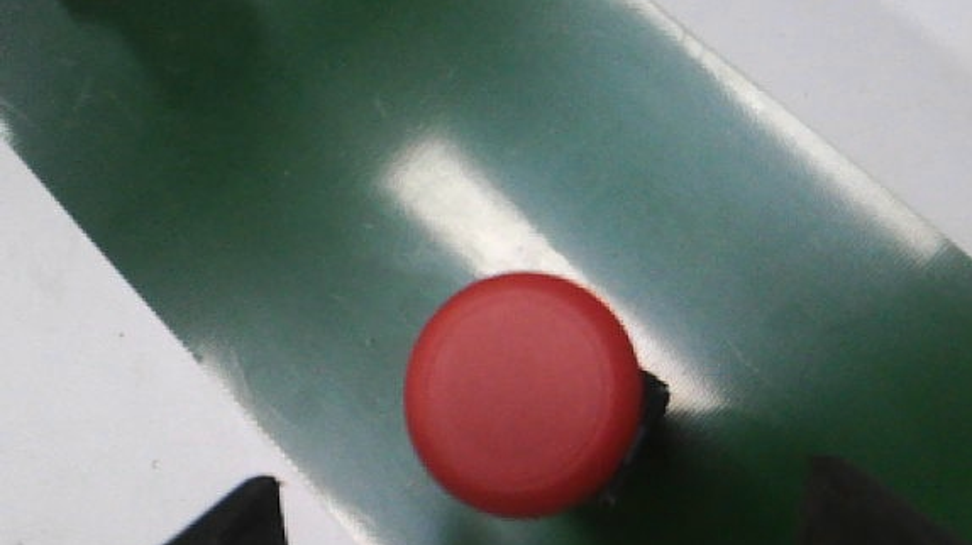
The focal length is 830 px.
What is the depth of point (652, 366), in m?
0.196
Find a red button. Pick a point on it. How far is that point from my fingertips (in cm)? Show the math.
Where the fingertips would meet: at (557, 532), depth ≈ 11.7 cm
Red button: at (525, 383), depth ≈ 13.3 cm
Ahead = object depth − fingertip depth = 13.3 − 11.7 = 1.6 cm
Right of the fingertips ≈ -0.5 cm
Down from the fingertips ≈ -1.9 cm
Total distance = √(ahead² + right² + down²) = √(1.6² + (-0.5)² + (-1.9)²) = 2.5 cm
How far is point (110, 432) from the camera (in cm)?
29.4
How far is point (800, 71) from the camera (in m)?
0.271
